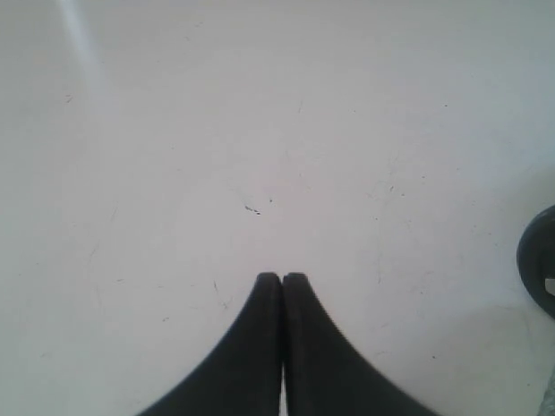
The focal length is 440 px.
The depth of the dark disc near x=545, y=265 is 228 mm.
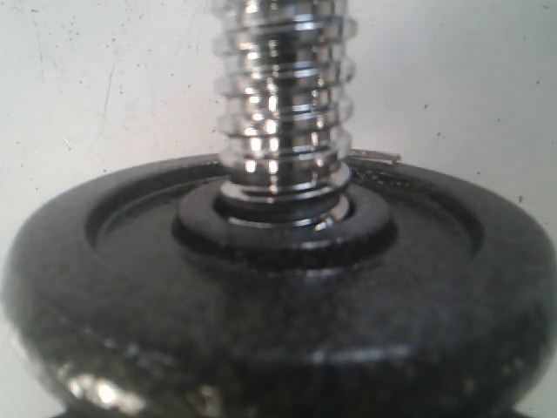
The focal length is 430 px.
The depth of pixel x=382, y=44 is 131 mm.
